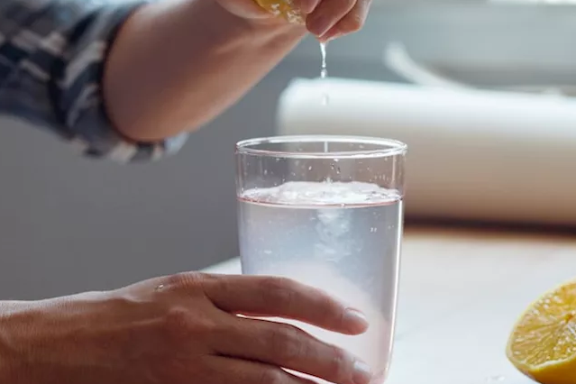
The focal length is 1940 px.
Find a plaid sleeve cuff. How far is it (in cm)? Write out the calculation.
Location: (91, 95)
Edge pixels: (93, 17), (115, 161)
Size in pixels = sqrt((115 - 93)^2 + (161 - 17)^2) = 146 px
True size: about 8.7 cm
Distance from the camera = focal length * true size / size in pixels = 1940 * 8.7 / 146 = 115.6 cm
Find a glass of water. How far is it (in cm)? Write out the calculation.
Location: (329, 231)
Edge pixels: (292, 136), (384, 379)
Size in pixels = sqrt((384 - 292)^2 + (379 - 136)^2) = 260 px
True size: about 11.8 cm
Distance from the camera = focal length * true size / size in pixels = 1940 * 11.8 / 260 = 88.0 cm
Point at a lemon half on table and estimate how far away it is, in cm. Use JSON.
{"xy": [573, 333], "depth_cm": 91.2}
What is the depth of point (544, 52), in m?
1.52
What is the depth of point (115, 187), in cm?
164.4
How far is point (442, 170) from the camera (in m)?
1.28
